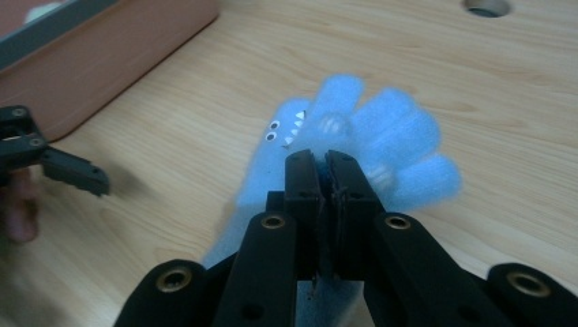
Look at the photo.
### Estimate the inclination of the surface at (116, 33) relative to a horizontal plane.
84 deg

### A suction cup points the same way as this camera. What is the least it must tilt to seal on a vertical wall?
56 deg

